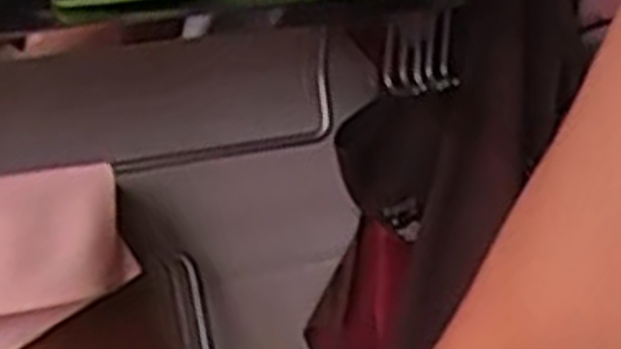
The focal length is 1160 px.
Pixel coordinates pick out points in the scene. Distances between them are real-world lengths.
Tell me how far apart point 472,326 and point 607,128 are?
89 millimetres

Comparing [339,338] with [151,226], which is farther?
[339,338]

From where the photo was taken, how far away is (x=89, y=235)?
1.864 ft

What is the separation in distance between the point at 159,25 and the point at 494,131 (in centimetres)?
22.1

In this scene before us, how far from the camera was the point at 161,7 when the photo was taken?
58.2 cm

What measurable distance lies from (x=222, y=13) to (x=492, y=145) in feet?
0.628

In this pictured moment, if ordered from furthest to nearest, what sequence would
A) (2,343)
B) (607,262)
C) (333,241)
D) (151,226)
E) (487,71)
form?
1. (333,241)
2. (151,226)
3. (487,71)
4. (2,343)
5. (607,262)

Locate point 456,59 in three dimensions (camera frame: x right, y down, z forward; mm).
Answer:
(82, -65, 651)

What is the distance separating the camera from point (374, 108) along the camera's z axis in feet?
2.234

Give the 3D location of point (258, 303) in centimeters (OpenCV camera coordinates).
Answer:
(-3.7, 9.1, 82.1)

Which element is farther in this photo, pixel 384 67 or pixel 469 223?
pixel 469 223

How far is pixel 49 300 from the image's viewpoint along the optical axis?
0.567 metres

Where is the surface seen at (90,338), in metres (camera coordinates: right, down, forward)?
(-0.129, 0.096, 0.682)

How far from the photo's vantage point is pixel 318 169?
77.8 centimetres

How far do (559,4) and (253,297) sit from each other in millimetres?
294

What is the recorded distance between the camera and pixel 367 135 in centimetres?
67.6

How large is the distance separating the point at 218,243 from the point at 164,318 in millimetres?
81

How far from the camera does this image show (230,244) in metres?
0.786

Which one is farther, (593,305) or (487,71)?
(487,71)

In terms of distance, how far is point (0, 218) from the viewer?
0.551 meters

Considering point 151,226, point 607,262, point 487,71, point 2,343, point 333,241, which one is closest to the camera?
point 607,262

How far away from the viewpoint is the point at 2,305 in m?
0.558

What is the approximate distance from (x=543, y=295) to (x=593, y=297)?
0.066 ft
